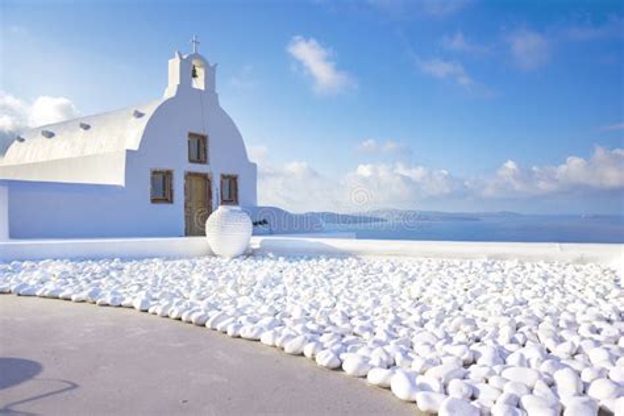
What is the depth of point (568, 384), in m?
1.98
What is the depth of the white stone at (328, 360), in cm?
228.2
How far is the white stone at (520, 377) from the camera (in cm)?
204.7
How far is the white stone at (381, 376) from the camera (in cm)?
207.2
